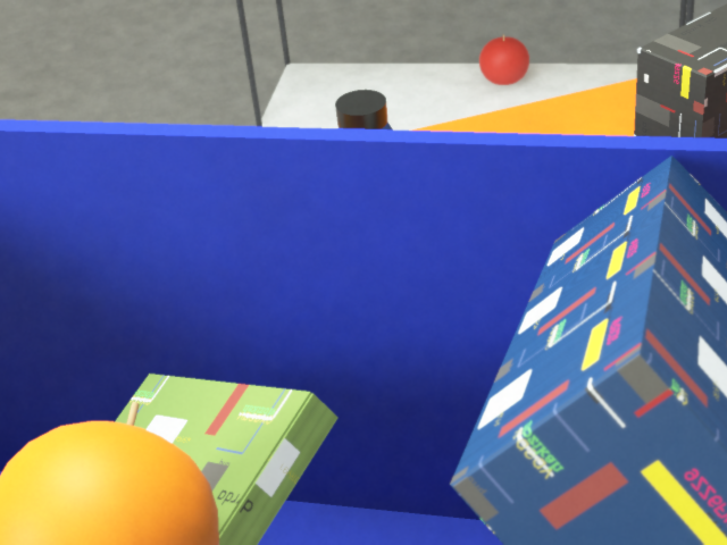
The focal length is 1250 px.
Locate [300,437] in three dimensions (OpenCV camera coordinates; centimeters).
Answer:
(-2.3, 5.9, 44.7)

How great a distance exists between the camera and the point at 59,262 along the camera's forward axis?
569 millimetres

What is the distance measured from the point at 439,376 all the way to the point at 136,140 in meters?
0.170

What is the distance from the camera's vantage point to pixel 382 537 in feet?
2.014

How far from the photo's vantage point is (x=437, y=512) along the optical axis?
0.620 m

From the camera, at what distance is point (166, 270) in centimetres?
55.8

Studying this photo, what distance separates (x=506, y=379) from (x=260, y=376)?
245 mm

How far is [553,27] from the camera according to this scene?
9.527 feet

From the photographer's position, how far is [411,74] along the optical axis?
2.157m

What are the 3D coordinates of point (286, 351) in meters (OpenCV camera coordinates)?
(-0.035, 0.036, 0.574)

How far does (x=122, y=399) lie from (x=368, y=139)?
20.7 centimetres

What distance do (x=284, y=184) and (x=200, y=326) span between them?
9.6 centimetres

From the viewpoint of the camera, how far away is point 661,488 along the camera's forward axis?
0.961 ft

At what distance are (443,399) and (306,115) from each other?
154.7 cm

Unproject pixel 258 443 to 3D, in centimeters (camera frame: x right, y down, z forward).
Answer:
(-3.8, 6.1, 44.9)

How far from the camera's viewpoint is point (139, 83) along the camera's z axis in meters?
2.878

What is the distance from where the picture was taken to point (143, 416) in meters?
0.523

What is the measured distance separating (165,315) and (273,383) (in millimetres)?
60
